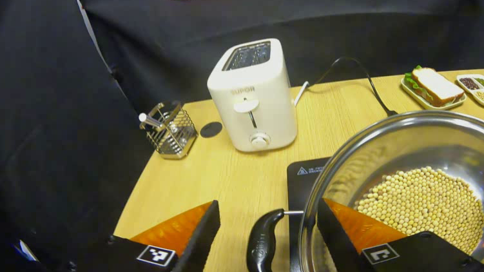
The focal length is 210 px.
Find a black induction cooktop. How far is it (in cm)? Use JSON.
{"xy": [306, 174], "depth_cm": 24.9}
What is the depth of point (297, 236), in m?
0.187
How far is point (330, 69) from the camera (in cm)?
55.7
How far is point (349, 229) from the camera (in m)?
0.099
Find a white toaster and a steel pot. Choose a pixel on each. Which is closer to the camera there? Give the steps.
White toaster: pixel (254, 95), depth ≈ 28.0 cm
Steel pot: pixel (441, 139), depth ≈ 17.9 cm
Compare the depths: 17.9 < 28.0
Closer to the camera: steel pot
